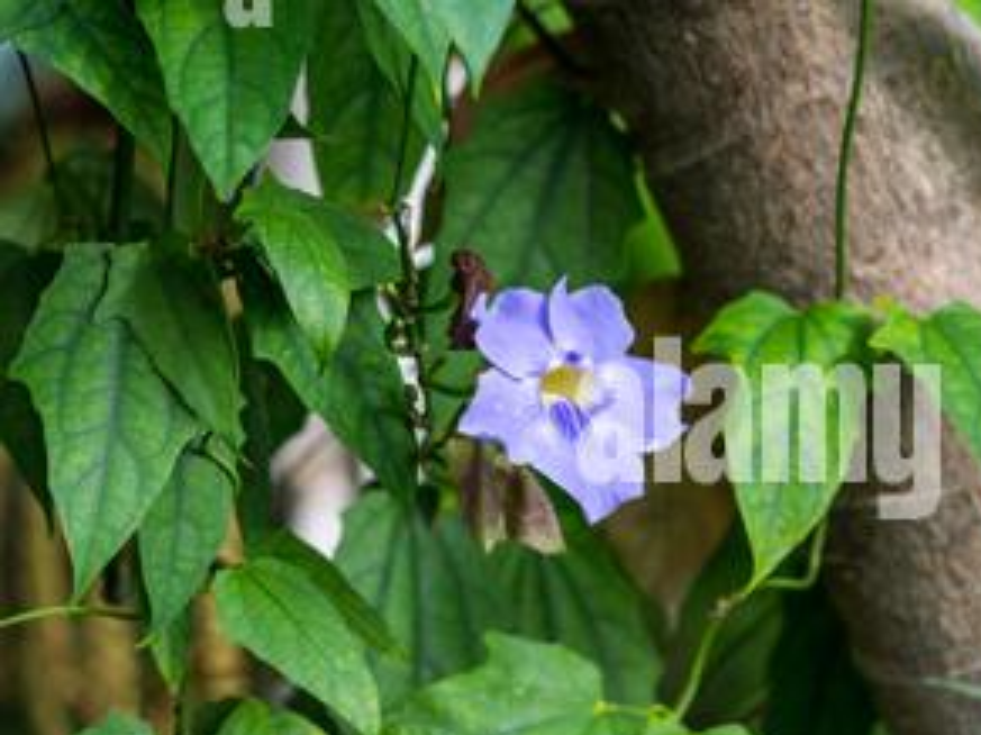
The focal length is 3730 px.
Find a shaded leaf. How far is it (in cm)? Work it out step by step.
Pixel: (99, 409)
Edges: (75, 247), (116, 551)
Span in the image = √((116 - 75)² + (551 - 247)²) = 307 px
Real span ≈ 8.7 cm
Depth = focal length × real span / span in the image = 3730 × 8.7 / 307 = 105.7 cm
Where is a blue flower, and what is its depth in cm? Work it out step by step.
Pixel: (571, 392)
Edges: (493, 298), (642, 493)
Span in the image = √((642 - 493)² + (493 - 298)²) = 245 px
Real span ≈ 7.2 cm
Depth = focal length × real span / span in the image = 3730 × 7.2 / 245 = 109.6 cm
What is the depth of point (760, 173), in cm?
121.3
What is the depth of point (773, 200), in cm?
121.4
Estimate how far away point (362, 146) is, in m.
1.210
